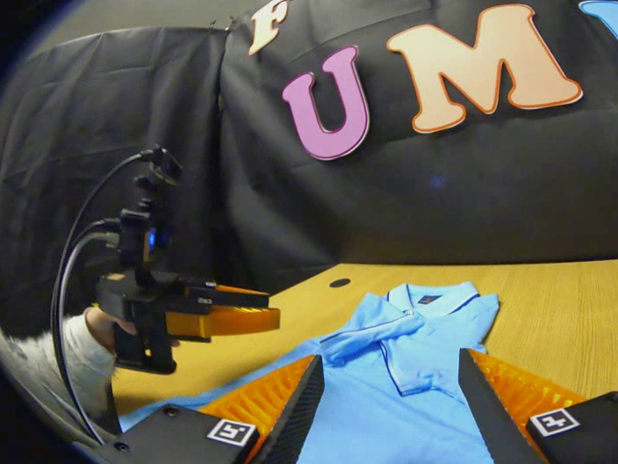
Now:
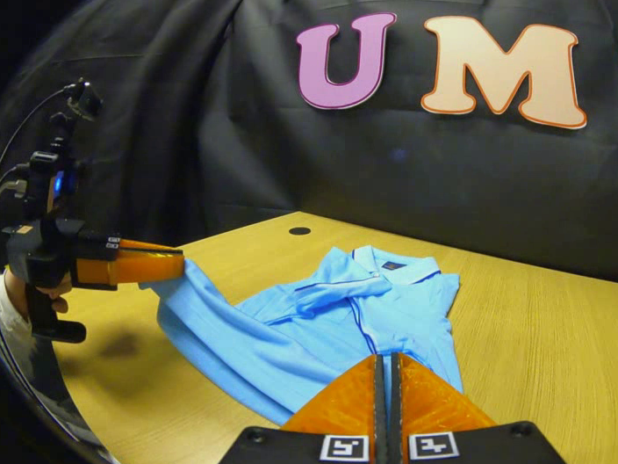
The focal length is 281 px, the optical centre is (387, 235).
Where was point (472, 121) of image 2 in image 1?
[470, 129]
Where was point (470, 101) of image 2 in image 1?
[459, 109]
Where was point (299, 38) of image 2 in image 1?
[284, 95]
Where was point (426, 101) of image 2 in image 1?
[417, 123]
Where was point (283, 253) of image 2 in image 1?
[325, 307]
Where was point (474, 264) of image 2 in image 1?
[517, 277]
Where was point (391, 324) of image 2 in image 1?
[420, 361]
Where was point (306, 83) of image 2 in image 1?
[306, 137]
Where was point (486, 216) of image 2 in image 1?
[520, 223]
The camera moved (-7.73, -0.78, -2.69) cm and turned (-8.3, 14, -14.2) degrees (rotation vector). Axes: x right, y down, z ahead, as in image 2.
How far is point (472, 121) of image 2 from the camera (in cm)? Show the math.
Same point in image 1: (470, 129)
Lens distortion: too large to triangulate
Depth: about 54.0 cm
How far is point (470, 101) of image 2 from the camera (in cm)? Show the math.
Same point in image 1: (459, 109)
Lens distortion: too large to triangulate
Depth: about 52.4 cm
